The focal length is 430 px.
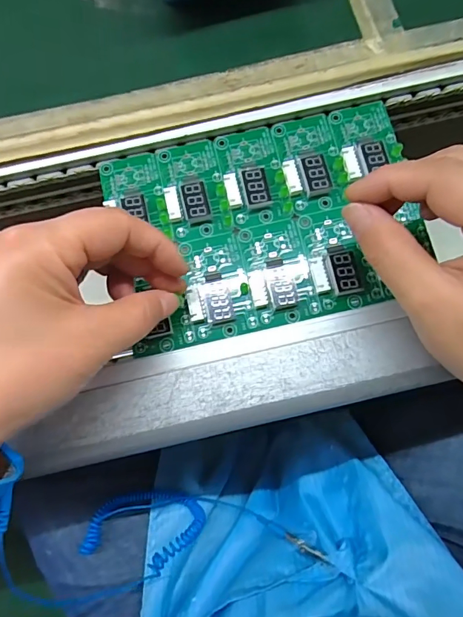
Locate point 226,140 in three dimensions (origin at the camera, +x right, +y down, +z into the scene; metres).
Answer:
(-0.003, -0.105, 0.272)

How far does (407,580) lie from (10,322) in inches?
12.83

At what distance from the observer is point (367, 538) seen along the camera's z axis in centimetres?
34.9

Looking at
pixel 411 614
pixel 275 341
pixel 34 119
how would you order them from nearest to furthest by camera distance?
pixel 275 341, pixel 34 119, pixel 411 614

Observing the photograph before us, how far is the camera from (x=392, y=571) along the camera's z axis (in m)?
0.319

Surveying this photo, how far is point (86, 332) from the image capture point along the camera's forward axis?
178 mm

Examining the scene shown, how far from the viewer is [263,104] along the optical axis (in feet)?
0.868

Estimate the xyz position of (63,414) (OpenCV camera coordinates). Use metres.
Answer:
(-0.089, 0.056, 0.230)

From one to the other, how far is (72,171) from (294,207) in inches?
5.59

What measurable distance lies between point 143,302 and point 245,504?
11.43 inches

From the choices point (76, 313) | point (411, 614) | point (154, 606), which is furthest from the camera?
point (154, 606)

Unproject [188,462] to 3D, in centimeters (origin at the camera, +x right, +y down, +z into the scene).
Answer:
(-4.3, 15.5, 43.7)

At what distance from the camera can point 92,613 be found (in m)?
0.384

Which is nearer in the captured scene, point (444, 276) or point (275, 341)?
point (444, 276)

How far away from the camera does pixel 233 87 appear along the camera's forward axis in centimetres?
26.4

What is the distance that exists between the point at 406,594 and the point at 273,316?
234 millimetres

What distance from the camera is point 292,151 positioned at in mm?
270

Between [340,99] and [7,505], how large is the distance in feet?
0.968

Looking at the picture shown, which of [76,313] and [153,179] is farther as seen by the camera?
[153,179]

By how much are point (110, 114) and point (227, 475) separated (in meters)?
0.345

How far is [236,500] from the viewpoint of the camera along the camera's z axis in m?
0.419

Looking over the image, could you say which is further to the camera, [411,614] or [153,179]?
[411,614]

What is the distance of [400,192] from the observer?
7.26 inches
